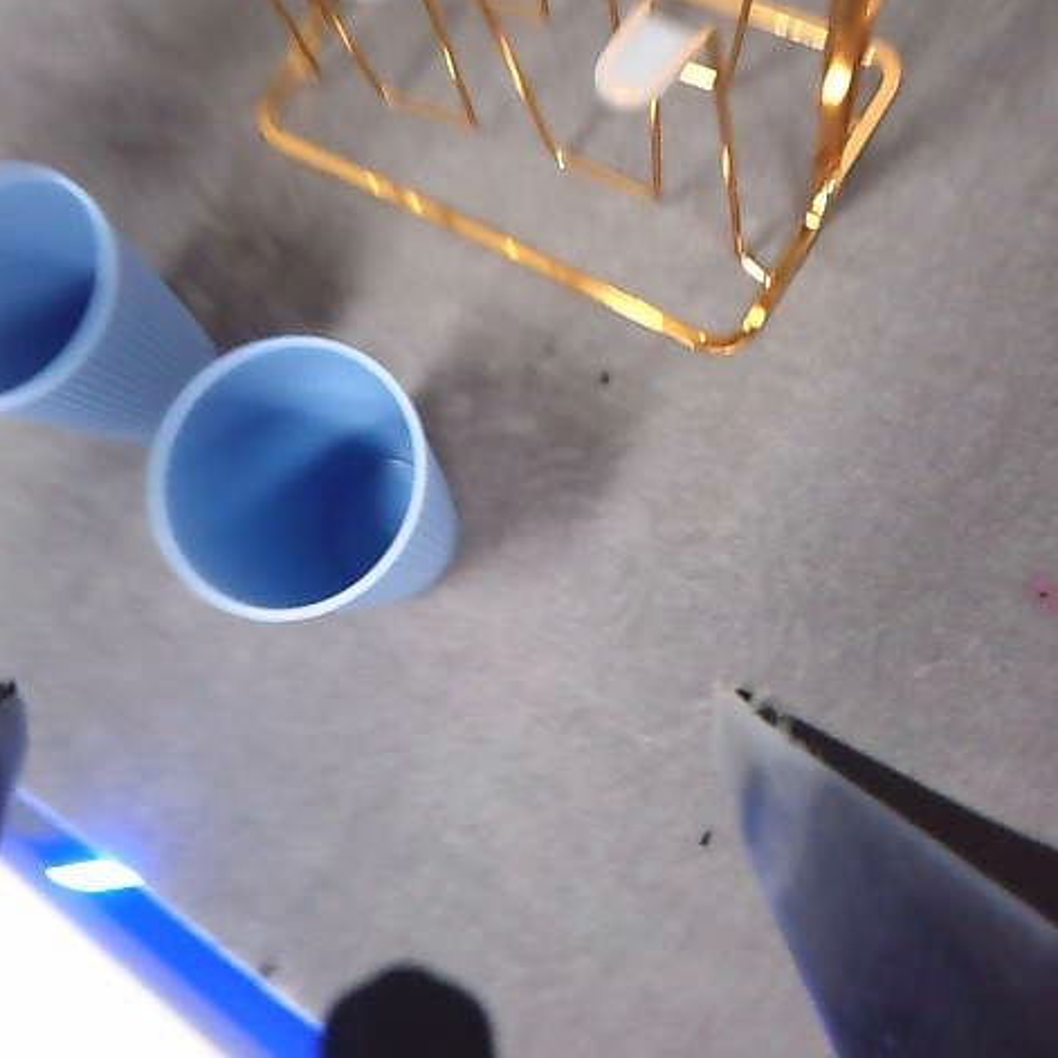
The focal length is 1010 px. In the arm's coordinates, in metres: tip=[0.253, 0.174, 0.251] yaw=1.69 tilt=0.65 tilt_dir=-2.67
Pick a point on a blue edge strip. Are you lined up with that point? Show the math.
Blue edge strip: pixel (248, 1018)
Where the gripper would land, going straight down: (557, 740)
Offset right in the image ≈ -0.115 m
Offset up in the image ≈ -0.099 m
Image right, in the arm's axes = (cos(yaw), sin(yaw)) = (cos(1.69), sin(1.69)) = (-0.119, 0.993)
Image up, in the arm's axes = (-sin(yaw), cos(yaw)) = (-0.993, -0.119)
Move = offset right × image right + offset up × image up = -0.115 × (-0.119, 0.993) + (-0.099) × (-0.993, -0.119) = (0.112, -0.102) m
Target = tip + move = (0.253, 0.174) + (0.112, -0.102) = (0.365, 0.072) m
Length of the move = √(0.112² + (-0.102)²) = 0.151 m
Lined up (within 0.02 m)? 0.151 ≥ 0.02, so no
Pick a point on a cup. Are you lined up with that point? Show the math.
Cup: pixel (32, 315)
Where the gripper would land, going straight down: (557, 740)
Offset right in the image ≈ -0.191 m
Offset up in the image ≈ 0.157 m
Image right, in the arm's axes = (cos(yaw), sin(yaw)) = (cos(1.69), sin(1.69)) = (-0.119, 0.993)
Image up, in the arm's axes = (-sin(yaw), cos(yaw)) = (-0.993, -0.119)
Move = offset right × image right + offset up × image up = -0.191 × (-0.119, 0.993) + 0.157 × (-0.993, -0.119) = (-0.133, -0.208) m
Target = tip + move = (0.253, 0.174) + (-0.133, -0.208) = (0.120, -0.034) m
Length of the move = √((-0.133)² + (-0.208)²) = 0.247 m
Lined up (within 0.02 m)? 0.247 ≥ 0.02, so no
